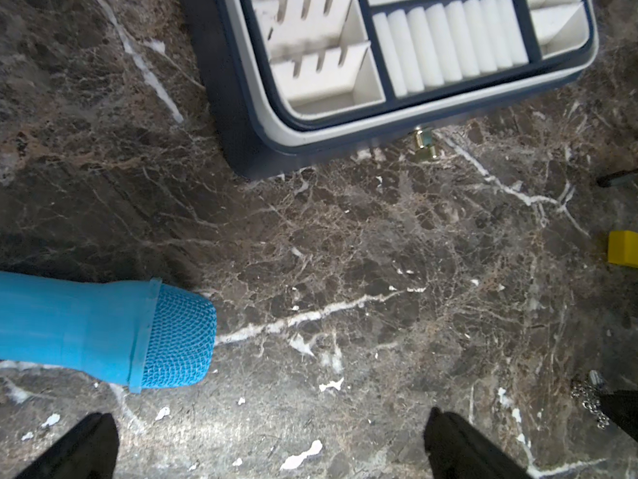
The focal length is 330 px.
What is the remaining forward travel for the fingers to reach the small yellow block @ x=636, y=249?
~8.3 inches.
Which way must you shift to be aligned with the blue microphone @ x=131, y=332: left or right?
Left.
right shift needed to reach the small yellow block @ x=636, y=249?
Yes.
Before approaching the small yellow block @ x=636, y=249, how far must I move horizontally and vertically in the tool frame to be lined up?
Right: 13.7 inches, down: 2.3 inches.
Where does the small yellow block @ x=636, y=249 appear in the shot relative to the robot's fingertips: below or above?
Above.
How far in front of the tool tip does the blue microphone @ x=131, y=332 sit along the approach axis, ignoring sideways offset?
~1.7 inches.
